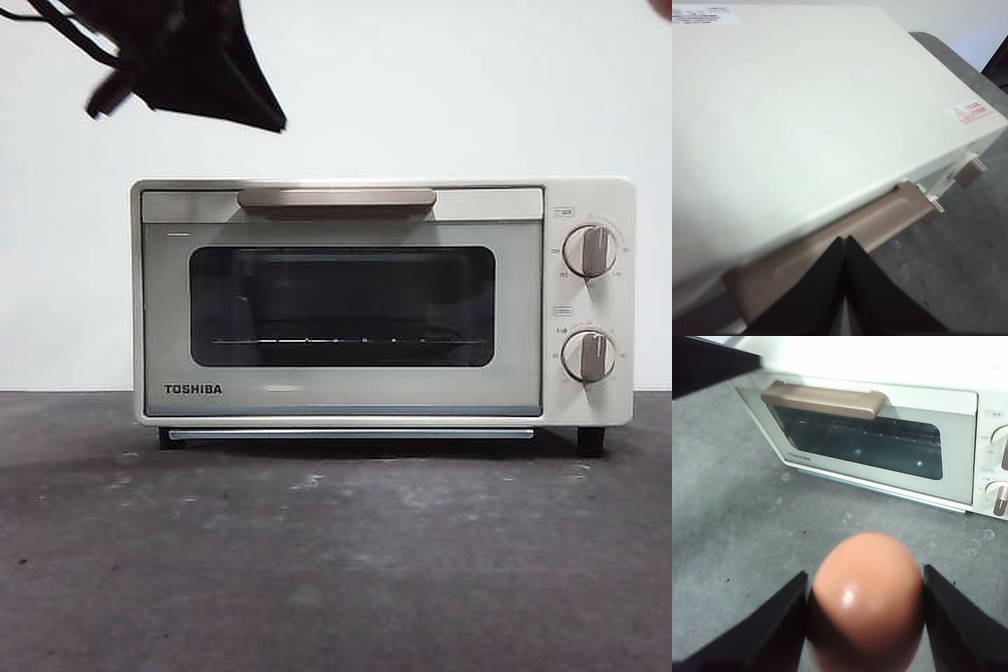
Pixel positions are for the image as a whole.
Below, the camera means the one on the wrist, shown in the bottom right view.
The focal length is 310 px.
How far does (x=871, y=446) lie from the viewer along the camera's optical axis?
488 millimetres

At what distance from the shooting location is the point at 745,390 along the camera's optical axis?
15.47 inches

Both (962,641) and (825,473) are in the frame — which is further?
(825,473)

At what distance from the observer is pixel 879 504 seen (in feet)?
1.472

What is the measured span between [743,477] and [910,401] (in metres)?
0.371

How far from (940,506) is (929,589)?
1.026ft

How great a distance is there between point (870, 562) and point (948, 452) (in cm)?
24.2

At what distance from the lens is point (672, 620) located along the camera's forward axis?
44.4 centimetres

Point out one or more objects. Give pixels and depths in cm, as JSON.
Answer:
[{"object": "egg", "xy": [866, 598], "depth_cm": 9.7}]

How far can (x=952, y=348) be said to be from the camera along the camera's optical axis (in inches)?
10.44

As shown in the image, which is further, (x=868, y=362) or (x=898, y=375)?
(x=868, y=362)

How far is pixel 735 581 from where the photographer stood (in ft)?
1.472

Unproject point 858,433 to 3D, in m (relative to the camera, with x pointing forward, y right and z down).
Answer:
(0.511, 0.030, -0.114)

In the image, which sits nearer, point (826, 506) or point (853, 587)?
point (853, 587)

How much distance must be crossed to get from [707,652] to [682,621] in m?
0.425

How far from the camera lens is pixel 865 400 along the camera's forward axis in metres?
0.284

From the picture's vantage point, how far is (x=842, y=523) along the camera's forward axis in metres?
0.451

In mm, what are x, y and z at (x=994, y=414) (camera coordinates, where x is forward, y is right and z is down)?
(245, 124, -71)
